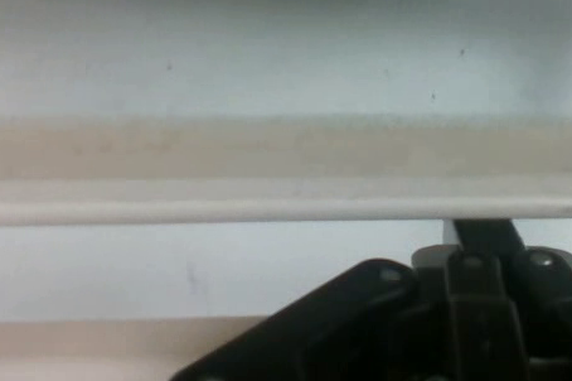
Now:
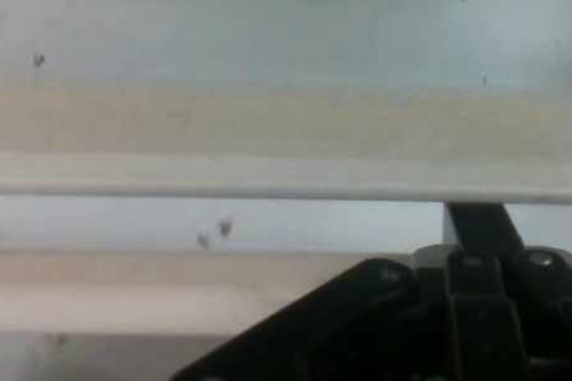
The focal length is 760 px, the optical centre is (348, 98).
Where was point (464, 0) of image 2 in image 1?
[434, 101]
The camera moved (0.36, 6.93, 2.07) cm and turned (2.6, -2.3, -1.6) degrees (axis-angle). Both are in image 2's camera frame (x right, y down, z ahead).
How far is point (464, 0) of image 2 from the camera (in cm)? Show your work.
Same point in image 1: (434, 101)
Lens distortion: small
Without the rotation = (434, 101) rotated by (-2.6, 2.3, 1.6) degrees = (465, 138)
Shift in y = 138 - 0 = 138 px
Pixels from centre = 138 - 98 = 40 px
Depth = (focal length * move down - pixels from centre * move ahead) / shift = (760 * 6.93 - 40 * 2.07) / 138 = (5266.8 - 82.8) / 138 = 5184 / 138 = 37.6 cm
